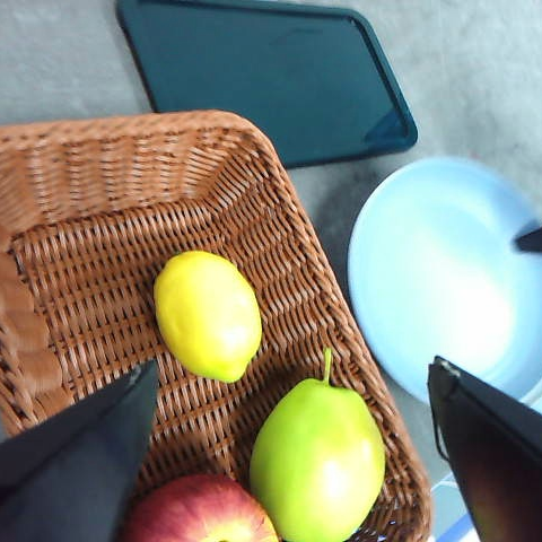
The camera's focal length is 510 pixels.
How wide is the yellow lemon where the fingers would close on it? 57 mm
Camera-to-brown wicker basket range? 290 mm
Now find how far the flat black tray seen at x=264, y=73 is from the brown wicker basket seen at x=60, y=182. 220 mm
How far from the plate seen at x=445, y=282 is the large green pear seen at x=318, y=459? 258 mm
